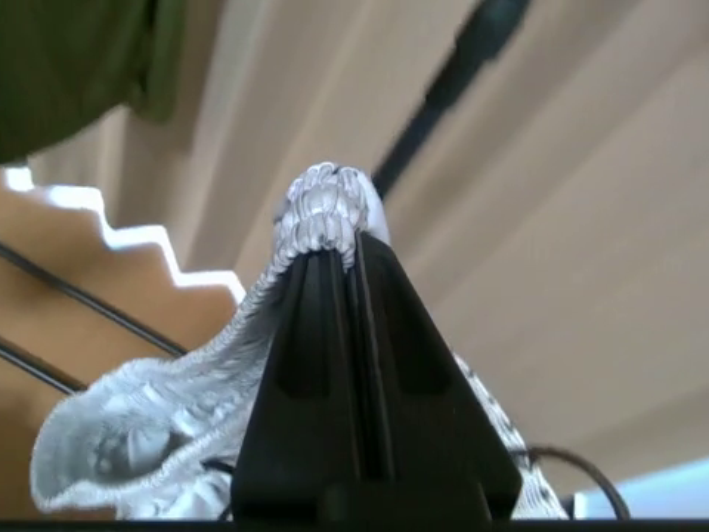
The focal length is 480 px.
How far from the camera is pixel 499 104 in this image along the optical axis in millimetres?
623

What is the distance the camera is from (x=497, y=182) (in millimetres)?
708

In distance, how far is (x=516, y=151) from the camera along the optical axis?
66.6cm

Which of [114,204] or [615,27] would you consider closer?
[615,27]

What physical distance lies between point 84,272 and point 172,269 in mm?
162

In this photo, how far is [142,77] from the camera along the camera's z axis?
2.277ft

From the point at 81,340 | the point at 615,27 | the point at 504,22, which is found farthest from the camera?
the point at 81,340

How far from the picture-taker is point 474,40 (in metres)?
0.328

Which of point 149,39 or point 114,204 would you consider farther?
point 114,204

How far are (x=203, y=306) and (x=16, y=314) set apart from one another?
1.059 feet

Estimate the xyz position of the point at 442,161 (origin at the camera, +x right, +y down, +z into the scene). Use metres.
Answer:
(0.122, -0.148, 0.697)

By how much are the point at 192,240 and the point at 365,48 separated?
51.5 centimetres

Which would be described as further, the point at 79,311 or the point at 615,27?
the point at 79,311

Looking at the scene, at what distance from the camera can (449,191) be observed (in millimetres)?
731

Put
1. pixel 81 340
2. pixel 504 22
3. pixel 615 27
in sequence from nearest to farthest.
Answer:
pixel 504 22, pixel 615 27, pixel 81 340

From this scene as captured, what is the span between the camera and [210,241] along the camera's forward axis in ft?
3.010

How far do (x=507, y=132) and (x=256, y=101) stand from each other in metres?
0.350

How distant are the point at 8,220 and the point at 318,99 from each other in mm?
644

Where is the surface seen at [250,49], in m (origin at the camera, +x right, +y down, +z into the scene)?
(-0.142, -0.292, 0.634)

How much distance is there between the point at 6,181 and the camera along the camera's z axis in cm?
87.8

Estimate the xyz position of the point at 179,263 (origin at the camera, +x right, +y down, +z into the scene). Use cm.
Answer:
(-36.1, -0.5, 95.3)

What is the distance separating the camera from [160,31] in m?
0.630

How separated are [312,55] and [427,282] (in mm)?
427
